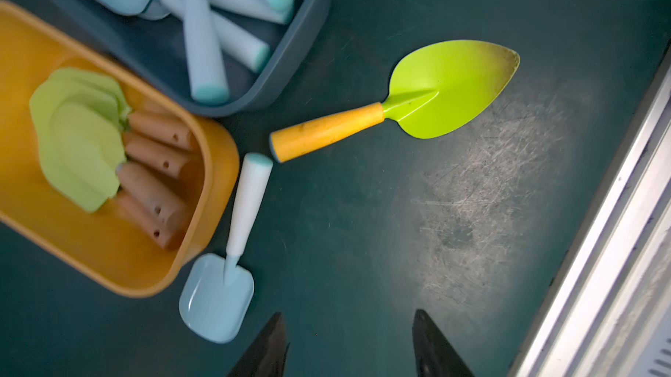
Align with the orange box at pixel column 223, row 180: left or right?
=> It's left for the orange box at pixel column 223, row 180.
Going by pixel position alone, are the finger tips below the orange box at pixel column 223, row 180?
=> Yep.
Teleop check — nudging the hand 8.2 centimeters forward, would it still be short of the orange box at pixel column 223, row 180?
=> Yep
